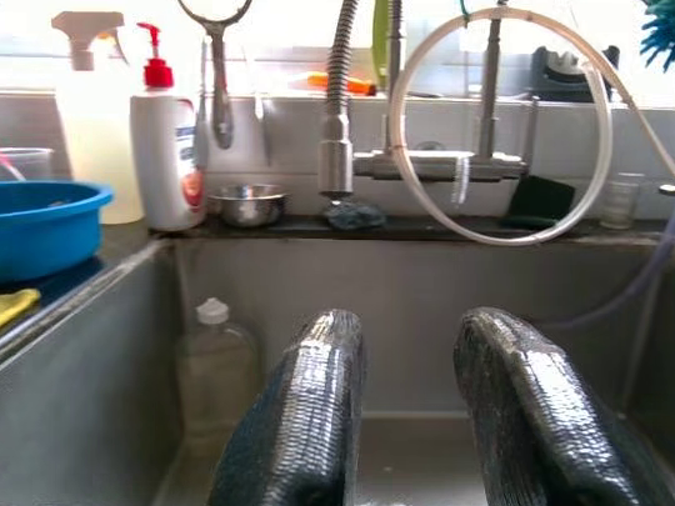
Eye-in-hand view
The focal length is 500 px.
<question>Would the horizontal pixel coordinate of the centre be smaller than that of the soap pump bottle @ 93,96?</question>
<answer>No</answer>
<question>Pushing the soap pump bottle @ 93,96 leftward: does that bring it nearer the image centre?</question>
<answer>No</answer>
